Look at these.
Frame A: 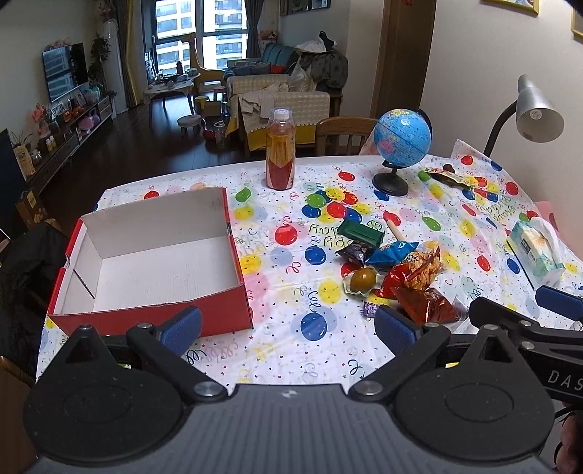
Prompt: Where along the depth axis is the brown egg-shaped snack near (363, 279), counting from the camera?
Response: about 41.6 cm

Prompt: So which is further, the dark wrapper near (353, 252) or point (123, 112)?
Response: point (123, 112)

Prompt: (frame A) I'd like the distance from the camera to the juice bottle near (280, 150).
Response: about 55.7 cm

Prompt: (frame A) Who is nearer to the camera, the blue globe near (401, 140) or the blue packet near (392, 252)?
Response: the blue packet

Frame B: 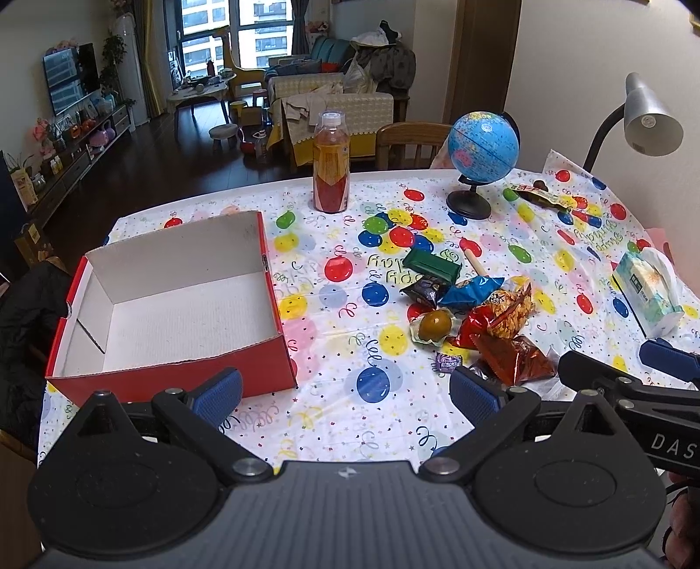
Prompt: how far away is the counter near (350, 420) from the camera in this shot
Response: about 33.8 cm

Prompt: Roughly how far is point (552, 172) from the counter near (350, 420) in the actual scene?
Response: about 81.0 cm

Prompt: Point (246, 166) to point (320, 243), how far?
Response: about 215.6 cm

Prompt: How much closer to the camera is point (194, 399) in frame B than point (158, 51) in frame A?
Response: 342.8 cm

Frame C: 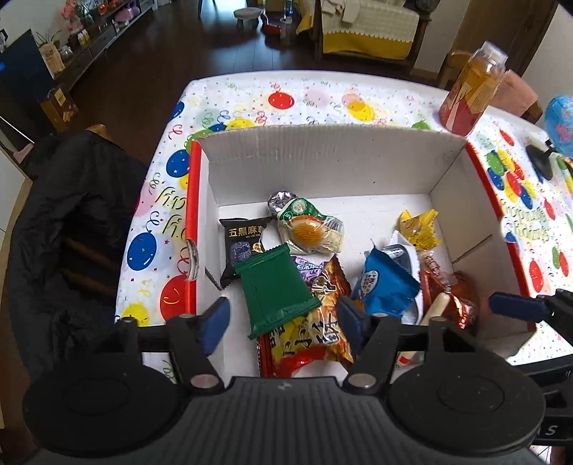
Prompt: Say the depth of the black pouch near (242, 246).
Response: about 25.0 cm

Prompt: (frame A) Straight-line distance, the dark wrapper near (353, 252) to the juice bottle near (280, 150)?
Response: about 27.2 cm

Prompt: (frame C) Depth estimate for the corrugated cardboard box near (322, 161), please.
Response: about 25.3 cm

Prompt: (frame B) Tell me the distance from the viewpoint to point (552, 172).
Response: about 71.2 cm

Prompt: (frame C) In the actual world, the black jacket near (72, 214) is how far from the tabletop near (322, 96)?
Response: about 44.4 cm

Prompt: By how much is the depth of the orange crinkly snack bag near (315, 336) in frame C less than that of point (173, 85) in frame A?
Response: 267.6 cm

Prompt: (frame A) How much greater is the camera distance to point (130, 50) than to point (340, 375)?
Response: about 279.5 cm

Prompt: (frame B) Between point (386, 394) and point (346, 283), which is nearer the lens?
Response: point (386, 394)

